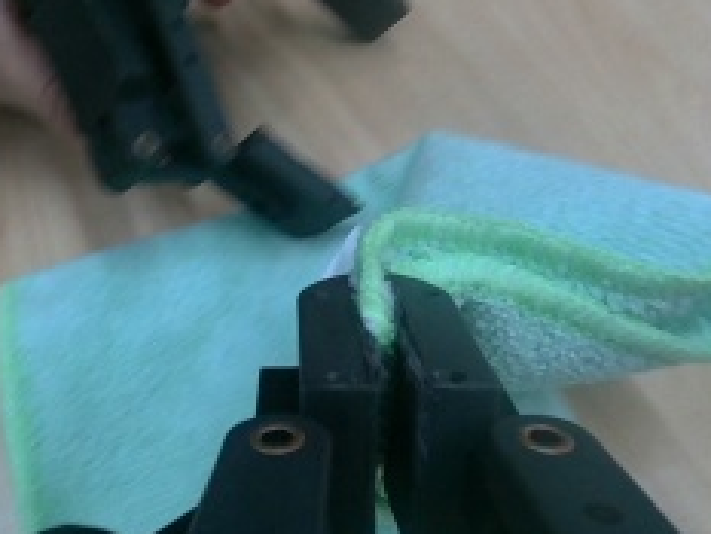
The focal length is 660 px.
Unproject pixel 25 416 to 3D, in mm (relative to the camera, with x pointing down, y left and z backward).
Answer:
(42, 93, -179)

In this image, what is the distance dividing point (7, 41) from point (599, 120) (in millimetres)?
192

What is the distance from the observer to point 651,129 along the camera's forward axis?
0.234m

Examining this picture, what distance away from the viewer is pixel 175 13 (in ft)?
0.562

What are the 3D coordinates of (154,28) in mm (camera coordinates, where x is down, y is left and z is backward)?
(-61, 52, -170)

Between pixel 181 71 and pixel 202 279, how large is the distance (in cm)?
6.3

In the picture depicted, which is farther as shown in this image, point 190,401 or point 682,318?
point 190,401

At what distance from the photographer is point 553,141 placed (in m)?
0.233

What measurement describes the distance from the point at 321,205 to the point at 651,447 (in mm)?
109

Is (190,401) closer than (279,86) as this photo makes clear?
Yes

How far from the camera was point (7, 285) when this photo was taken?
0.207 m

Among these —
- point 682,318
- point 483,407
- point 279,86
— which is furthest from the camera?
point 279,86

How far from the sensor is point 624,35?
0.261m

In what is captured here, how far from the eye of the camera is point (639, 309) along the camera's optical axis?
120mm

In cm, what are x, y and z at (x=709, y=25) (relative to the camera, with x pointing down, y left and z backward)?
(-9.0, -13.2, -26.1)

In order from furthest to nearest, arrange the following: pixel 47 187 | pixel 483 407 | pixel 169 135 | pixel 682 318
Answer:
pixel 47 187
pixel 169 135
pixel 682 318
pixel 483 407

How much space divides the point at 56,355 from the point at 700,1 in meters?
0.268

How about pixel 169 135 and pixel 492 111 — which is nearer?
pixel 169 135

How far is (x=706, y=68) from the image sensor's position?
0.815 feet

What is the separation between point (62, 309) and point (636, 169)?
0.622ft

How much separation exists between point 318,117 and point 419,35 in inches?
2.24

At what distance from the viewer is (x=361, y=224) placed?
0.210m

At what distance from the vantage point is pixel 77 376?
18.3 centimetres
